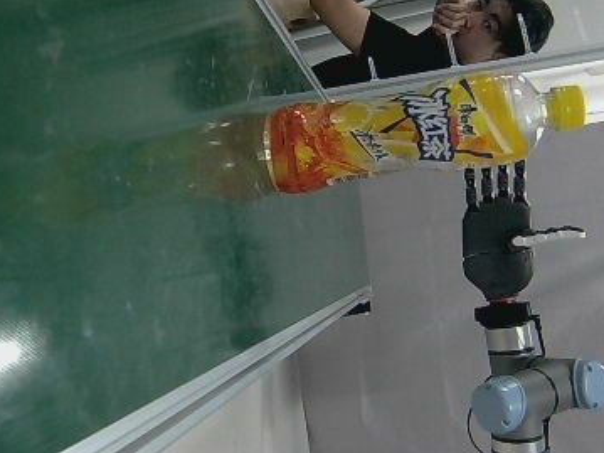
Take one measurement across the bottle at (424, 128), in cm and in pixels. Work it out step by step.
True span ≈ 5.7 cm
Endpoints: (419, 89), (430, 166)
Span in pixels = √((430 − 419)² + (166 − 89)²) = 78 px
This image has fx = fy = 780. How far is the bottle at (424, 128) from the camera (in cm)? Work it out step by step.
Depth = focal length × true span ÷ span in pixels = 780 × 5.7 ÷ 78 = 57.0 cm
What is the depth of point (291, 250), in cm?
61.7
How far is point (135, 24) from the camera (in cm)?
31.0
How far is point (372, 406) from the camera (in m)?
1.611
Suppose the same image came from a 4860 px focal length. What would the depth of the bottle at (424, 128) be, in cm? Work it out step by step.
Depth = focal length × true span ÷ span in pixels = 4860 × 5.7 ÷ 78 = 355.2 cm
